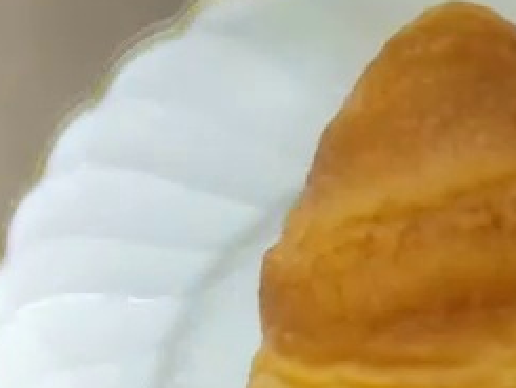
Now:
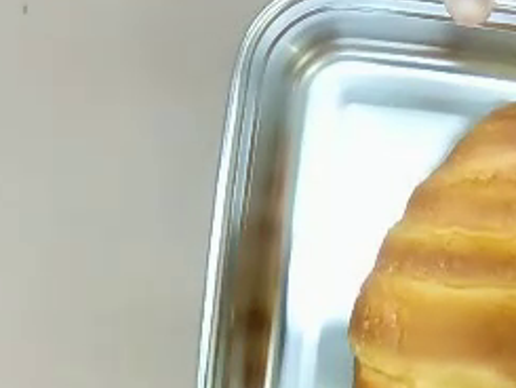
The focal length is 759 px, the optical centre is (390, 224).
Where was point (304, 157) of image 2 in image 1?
out of view
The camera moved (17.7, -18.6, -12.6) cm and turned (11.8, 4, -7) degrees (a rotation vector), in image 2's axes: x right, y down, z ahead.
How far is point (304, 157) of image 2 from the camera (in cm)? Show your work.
In image 1: out of view, so can't triangulate
Depth ≈ 25.6 cm
